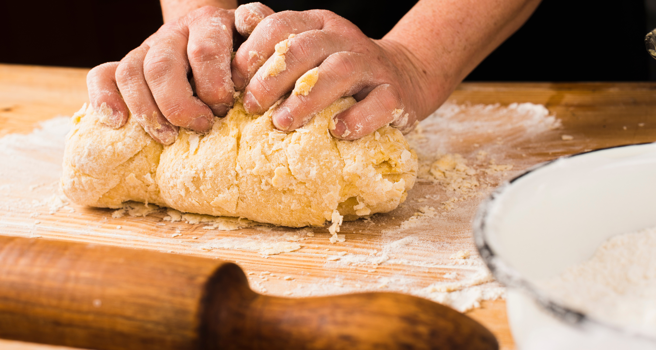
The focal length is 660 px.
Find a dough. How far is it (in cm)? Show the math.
Pixel: (240, 168)
Edges: (64, 162), (416, 173)
Size in pixels = √((416 - 64)² + (173 - 162)²) = 352 px
Physical size ≈ 22.6 cm
Depth = focal length · physical size / size in pixels = 660 · 22.6 / 352 = 42.4 cm
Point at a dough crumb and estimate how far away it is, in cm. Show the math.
Pixel: (278, 58)
Edges: (265, 78), (290, 34)
Size in pixels = √((290 - 265)² + (78 - 34)²) = 51 px
Physical size ≈ 3.1 cm
Depth = focal length · physical size / size in pixels = 660 · 3.1 / 51 = 40.1 cm
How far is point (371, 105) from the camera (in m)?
0.414
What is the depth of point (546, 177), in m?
0.306
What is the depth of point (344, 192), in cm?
42.3
